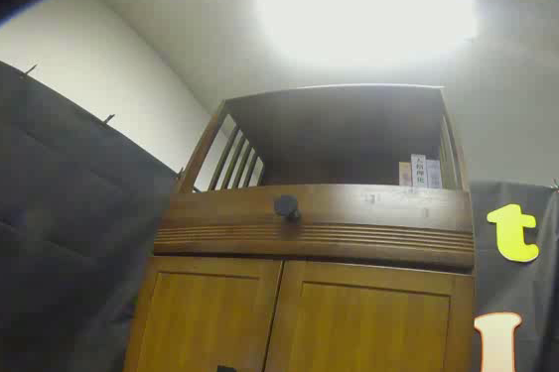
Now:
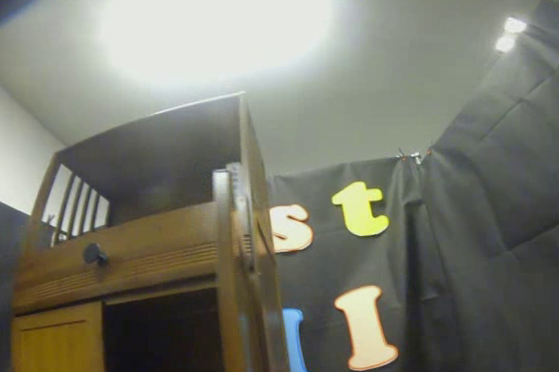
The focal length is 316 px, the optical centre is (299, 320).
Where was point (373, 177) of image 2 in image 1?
[529, 203]
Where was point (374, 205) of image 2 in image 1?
[527, 232]
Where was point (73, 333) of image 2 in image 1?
[234, 289]
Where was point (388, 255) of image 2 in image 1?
[534, 286]
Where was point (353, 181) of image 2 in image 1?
[510, 202]
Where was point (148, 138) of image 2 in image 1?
[333, 109]
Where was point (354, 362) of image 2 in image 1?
out of view
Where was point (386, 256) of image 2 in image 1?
[532, 286]
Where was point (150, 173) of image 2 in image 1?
[322, 145]
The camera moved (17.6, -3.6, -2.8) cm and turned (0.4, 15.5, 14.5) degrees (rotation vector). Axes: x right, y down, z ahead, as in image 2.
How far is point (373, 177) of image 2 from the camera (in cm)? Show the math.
Match in image 1: (529, 203)
Lens distortion: too large to triangulate
Depth ≈ 119.4 cm
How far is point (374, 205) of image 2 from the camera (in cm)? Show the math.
Match in image 1: (527, 232)
Lens distortion: too large to triangulate
Depth ≈ 114.8 cm
